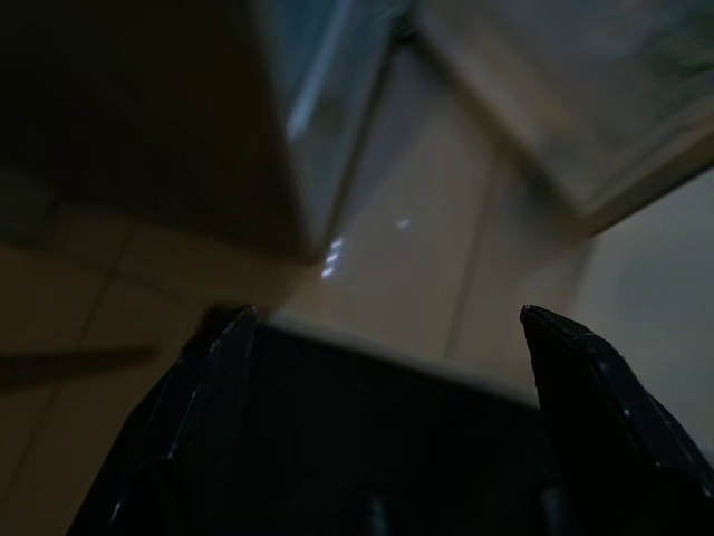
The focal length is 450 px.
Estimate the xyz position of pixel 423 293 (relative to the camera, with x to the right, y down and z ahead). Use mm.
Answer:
(99, 37, 679)

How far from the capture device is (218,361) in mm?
83

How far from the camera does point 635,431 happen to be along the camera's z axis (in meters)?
0.068

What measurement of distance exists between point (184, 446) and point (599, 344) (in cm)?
7.5

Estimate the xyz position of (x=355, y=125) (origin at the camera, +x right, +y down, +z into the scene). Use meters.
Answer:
(-0.004, -0.225, 0.708)

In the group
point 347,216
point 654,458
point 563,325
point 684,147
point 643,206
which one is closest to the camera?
point 654,458

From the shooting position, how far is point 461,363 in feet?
2.139

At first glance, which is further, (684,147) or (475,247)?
(475,247)

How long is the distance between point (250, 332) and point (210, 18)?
0.156 m

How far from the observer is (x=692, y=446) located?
0.215ft

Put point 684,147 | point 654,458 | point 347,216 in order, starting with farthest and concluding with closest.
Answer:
point 347,216 → point 684,147 → point 654,458

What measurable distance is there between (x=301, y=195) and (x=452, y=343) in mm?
350

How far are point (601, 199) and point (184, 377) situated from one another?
70.0 cm

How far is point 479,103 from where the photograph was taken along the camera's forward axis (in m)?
0.797

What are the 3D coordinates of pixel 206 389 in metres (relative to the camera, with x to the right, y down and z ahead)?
(-0.026, 0.021, 0.077)

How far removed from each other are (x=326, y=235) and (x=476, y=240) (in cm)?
23.9

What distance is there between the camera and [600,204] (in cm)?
65.6

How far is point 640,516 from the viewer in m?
0.068

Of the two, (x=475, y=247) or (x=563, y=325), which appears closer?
(x=563, y=325)

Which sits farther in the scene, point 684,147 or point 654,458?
point 684,147

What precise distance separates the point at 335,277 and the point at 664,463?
2.035 ft

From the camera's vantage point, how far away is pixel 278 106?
0.863 ft

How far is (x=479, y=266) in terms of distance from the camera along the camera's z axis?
0.699 meters
